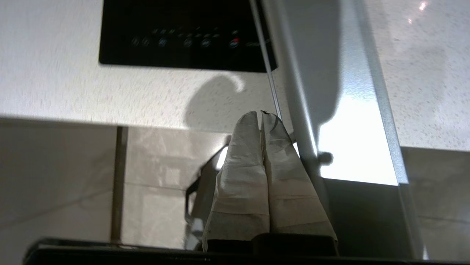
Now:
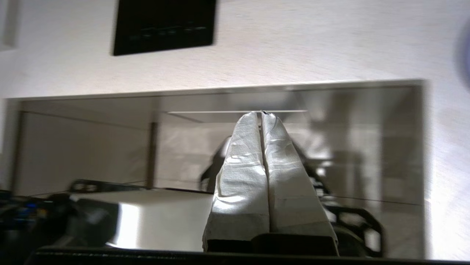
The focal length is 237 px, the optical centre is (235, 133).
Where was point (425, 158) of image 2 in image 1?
out of view
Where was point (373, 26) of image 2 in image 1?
out of view
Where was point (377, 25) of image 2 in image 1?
out of view
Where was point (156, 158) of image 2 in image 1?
[125, 160]
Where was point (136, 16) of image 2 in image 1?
[140, 6]
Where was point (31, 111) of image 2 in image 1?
out of view
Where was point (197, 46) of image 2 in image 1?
[249, 72]
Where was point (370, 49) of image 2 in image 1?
out of view
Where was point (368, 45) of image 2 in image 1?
out of view
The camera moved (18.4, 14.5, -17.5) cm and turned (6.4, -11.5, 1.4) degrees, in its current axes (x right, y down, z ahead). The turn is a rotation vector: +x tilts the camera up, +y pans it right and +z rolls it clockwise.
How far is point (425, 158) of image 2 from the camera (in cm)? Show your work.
Match in image 1: out of view, so can't triangulate
Estimated depth ~ 37.7 cm
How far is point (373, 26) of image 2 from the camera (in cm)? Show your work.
Match in image 1: out of view, so can't triangulate
Estimated depth ~ 40.5 cm
